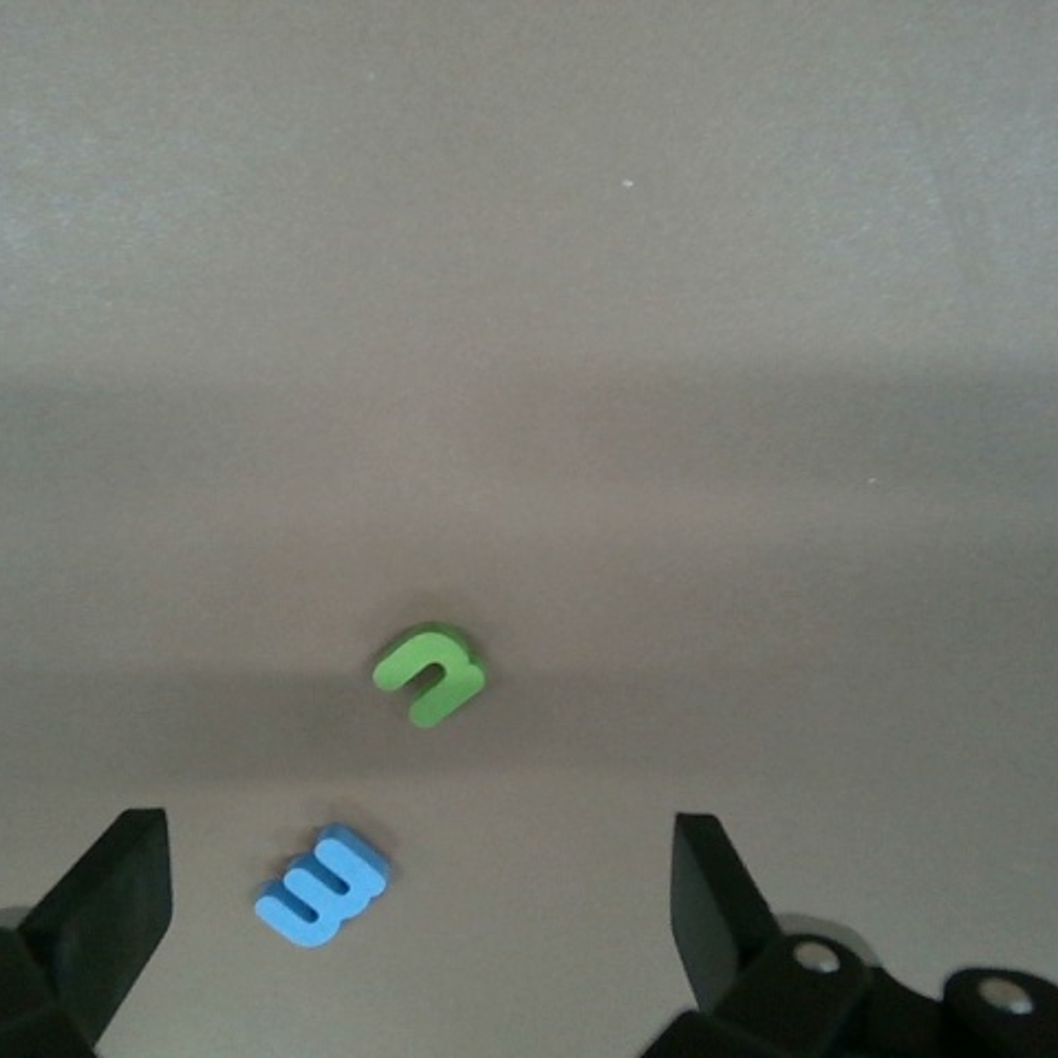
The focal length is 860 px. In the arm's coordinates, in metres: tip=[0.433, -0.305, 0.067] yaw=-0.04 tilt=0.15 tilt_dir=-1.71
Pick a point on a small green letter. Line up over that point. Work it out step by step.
Small green letter: at (435, 644)
Where the gripper would land: (439, 709)
Gap right in the picture ≈ -0.001 m
Gap up in the picture ≈ 0.018 m
Picture right, in the arm's axes = (cos(yaw), sin(yaw)) = (cos(-0.04), sin(-0.04)) = (0.999, -0.040)
Picture up, in the arm's axes = (-sin(yaw), cos(yaw)) = (0.040, 0.999)
Move = gap right × picture right + gap up × picture up = -0.001 × (0.999, -0.040) + 0.018 × (0.040, 0.999) = (0.000, 0.018) m
Goal = tip + move = (0.433, -0.305) + (0.000, 0.018) = (0.433, -0.287) m
Distance to move = √(0.000² + 0.018²) = 0.018 m
Lined up already (within 0.02 m)? 0.018 < 0.02, so yes
